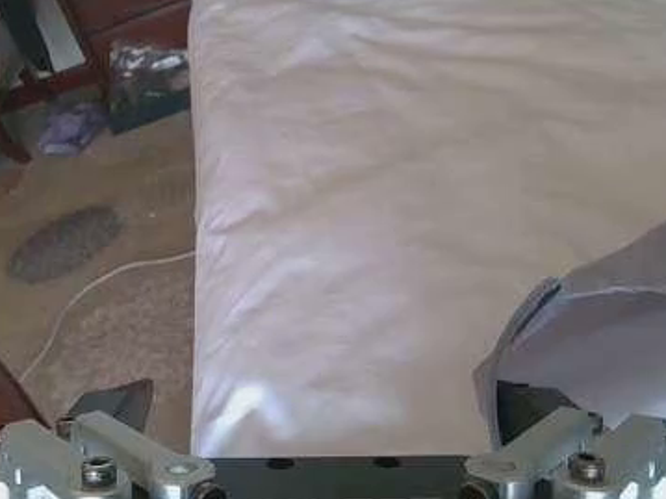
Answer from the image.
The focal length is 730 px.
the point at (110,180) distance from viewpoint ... 92.3 in
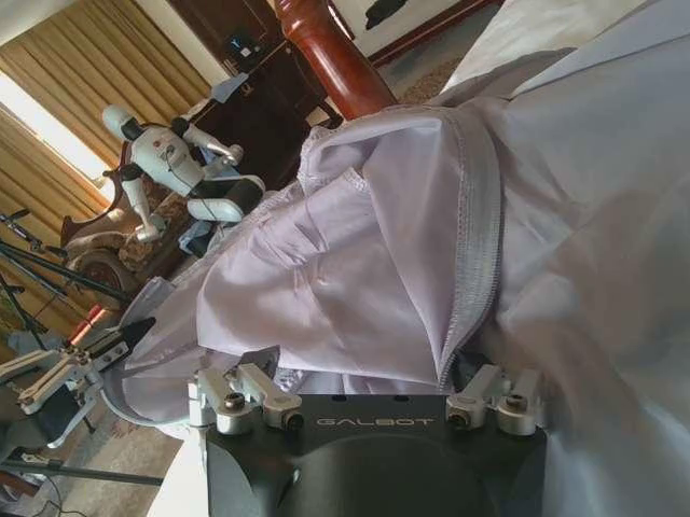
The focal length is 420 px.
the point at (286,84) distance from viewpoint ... 138.7 in
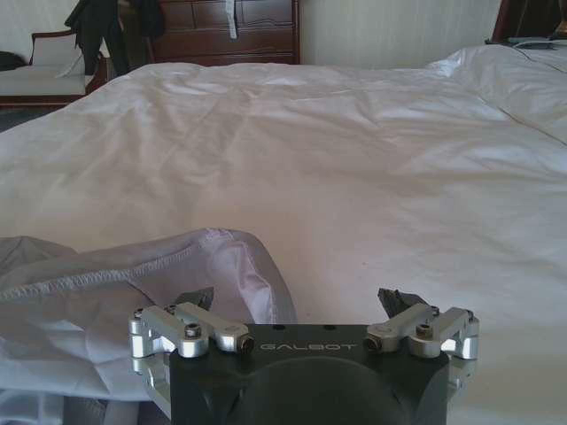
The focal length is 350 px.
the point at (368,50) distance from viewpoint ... 117.4 in
